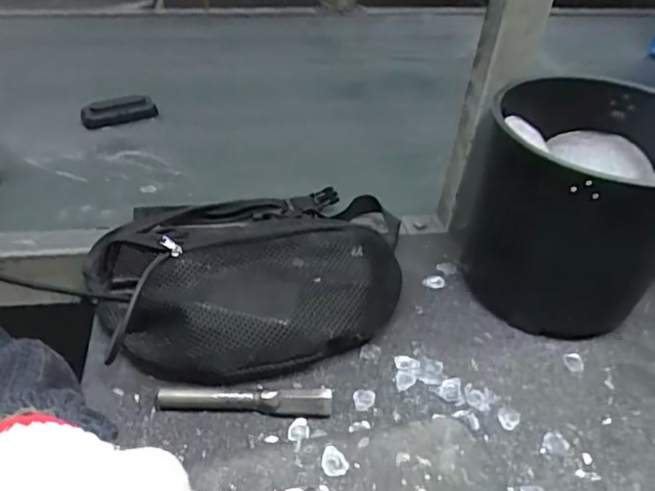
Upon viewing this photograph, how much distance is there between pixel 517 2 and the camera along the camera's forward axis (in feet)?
1.529

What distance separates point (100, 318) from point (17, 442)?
0.298 m

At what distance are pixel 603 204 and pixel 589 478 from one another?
201 mm

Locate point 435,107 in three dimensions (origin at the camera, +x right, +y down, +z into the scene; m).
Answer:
(0.176, -0.226, 0.920)

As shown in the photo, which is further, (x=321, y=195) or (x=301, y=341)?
(x=321, y=195)

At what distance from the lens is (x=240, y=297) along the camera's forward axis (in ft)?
1.500

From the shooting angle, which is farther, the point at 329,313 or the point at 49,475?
the point at 329,313

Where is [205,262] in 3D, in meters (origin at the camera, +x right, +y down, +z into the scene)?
(-0.105, 0.015, 0.470)

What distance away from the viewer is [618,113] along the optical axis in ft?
1.822

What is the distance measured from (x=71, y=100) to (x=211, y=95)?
0.432 metres

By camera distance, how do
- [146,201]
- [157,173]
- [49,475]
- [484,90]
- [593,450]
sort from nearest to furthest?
[49,475] → [593,450] → [484,90] → [146,201] → [157,173]

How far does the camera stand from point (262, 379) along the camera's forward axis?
0.454m

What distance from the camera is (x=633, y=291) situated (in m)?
0.491

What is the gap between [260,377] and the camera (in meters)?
0.451

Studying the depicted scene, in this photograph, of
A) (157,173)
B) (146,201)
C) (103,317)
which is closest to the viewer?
(103,317)

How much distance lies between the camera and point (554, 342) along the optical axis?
52.0 cm

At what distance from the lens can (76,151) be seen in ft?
2.559

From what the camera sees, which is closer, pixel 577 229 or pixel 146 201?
pixel 577 229

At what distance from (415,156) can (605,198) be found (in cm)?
42.4

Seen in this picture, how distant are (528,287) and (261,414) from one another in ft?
0.878

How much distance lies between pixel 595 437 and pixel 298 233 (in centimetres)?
28.9

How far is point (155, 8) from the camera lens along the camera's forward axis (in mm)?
1472

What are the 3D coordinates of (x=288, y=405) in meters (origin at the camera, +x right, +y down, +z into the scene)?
(-0.031, 0.125, 0.431)
